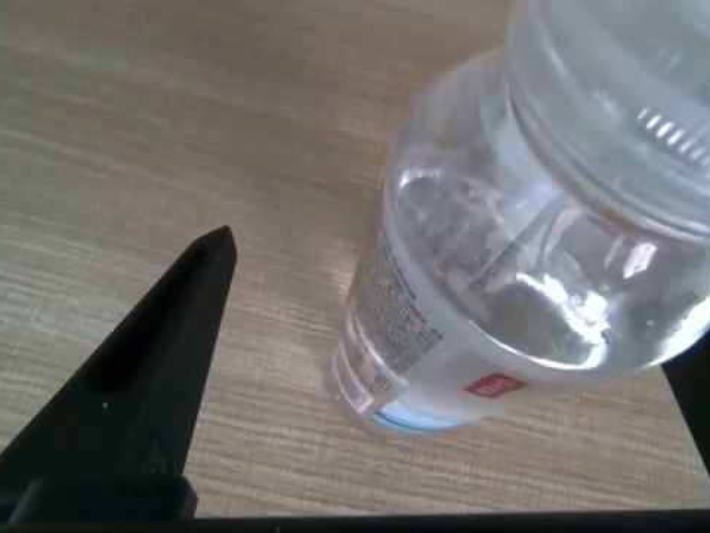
[INFO] pixel column 608, row 431 depth: 23 cm
[INFO] depth of pixel column 22, row 326: 21 cm
[INFO] pixel column 264, row 437 ↔ pixel column 608, row 431 distance: 16 cm
[INFO] pixel column 264, row 437 depth value: 20 cm
[INFO] estimated 3D distance, pixel column 315, row 308 to pixel column 22, row 326: 12 cm
[INFO] pixel column 58, row 286 camera range: 22 cm
[INFO] real distance pixel column 479, row 499 to pixel column 58, row 286: 21 cm
[INFO] estimated depth of pixel column 358, row 484: 20 cm
